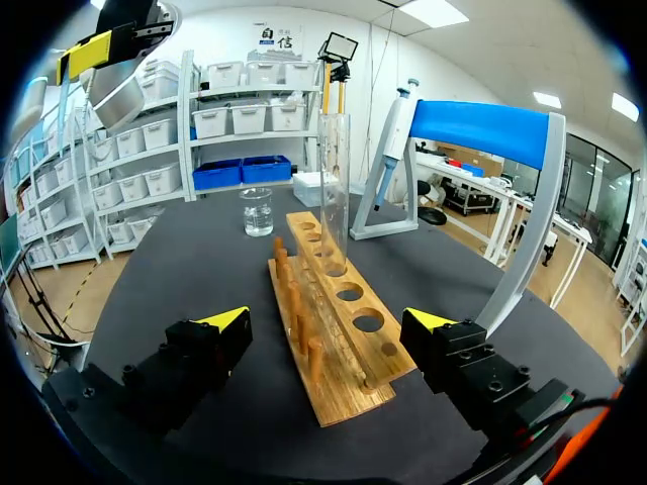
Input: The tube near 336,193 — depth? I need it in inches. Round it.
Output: 6
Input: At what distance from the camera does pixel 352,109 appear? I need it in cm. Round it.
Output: 221
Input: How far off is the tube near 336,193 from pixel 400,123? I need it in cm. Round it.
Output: 22
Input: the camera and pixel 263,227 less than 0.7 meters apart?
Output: yes
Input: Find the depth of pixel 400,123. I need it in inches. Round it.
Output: 11
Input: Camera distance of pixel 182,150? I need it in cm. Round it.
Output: 134
